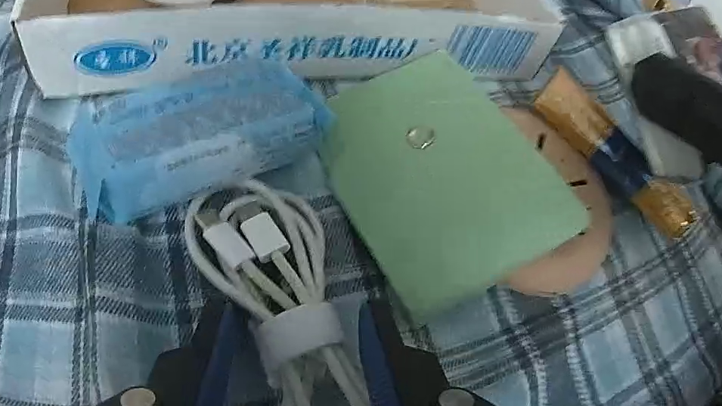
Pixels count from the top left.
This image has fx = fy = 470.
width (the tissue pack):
3.6 centimeters
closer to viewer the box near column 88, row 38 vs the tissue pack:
the tissue pack
